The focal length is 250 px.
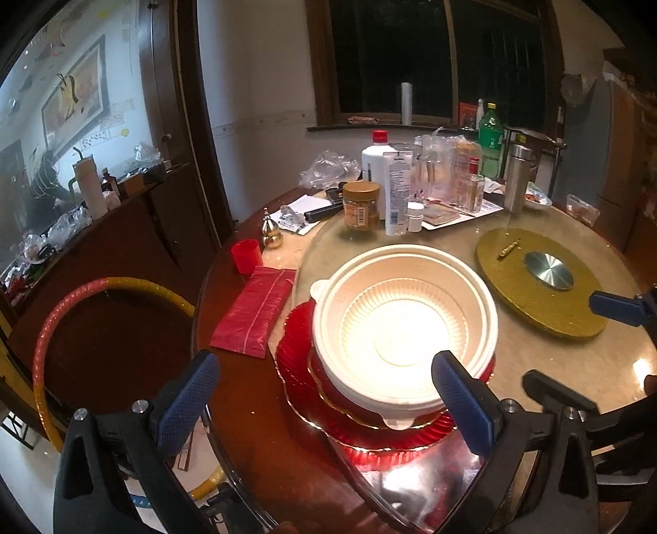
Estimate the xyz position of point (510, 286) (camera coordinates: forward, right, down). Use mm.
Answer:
(325, 293, 14)

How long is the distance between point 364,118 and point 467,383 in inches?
64.97

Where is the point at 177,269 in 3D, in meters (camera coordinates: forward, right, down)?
(1.106, -0.737, -0.044)

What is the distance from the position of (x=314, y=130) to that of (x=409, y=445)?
5.424 feet

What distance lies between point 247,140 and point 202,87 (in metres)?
0.519

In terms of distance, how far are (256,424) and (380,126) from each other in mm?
1619

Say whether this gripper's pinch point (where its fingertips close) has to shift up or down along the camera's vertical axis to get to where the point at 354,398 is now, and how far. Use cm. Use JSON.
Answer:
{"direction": "down", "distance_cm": 4.8}

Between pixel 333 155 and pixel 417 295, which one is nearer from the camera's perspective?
pixel 417 295

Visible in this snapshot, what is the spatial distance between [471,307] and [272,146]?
1.687 metres

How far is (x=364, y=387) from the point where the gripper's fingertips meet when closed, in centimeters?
5.1

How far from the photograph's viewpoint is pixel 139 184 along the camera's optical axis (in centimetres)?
84.6

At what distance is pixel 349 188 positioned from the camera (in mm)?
441

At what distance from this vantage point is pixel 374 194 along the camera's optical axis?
1.403ft

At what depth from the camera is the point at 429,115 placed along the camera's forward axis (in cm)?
131.7

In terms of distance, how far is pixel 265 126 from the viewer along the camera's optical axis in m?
1.433

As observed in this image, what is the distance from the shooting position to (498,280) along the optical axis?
0.339 m

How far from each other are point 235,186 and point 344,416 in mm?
1873

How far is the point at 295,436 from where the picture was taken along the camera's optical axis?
0.220 metres

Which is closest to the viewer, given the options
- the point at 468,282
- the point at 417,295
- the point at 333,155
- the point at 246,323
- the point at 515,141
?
the point at 468,282

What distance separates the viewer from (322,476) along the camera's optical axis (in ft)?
0.604

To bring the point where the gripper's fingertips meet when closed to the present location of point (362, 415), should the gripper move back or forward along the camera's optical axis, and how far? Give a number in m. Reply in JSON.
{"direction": "forward", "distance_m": 0.045}

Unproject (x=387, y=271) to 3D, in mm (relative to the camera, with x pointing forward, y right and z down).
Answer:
(233, 58, -6)

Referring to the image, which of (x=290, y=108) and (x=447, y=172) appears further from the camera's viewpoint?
(x=290, y=108)

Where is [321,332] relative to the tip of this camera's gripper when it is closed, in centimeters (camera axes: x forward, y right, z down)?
(5.6, -0.3, 0.6)

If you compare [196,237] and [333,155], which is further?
[196,237]

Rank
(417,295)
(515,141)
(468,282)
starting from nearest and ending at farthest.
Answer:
(468,282) → (417,295) → (515,141)

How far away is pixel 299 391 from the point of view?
0.610ft
